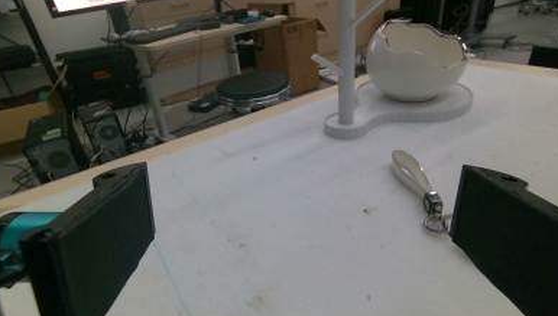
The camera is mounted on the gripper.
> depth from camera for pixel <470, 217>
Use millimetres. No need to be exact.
About 88 mm.
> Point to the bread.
The camera can't see the bread from here.
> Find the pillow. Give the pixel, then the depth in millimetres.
I can't spot any pillow.
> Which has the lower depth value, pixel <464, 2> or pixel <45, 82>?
Pixel <45, 82>.
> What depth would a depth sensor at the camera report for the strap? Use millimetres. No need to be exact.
About 311 mm.
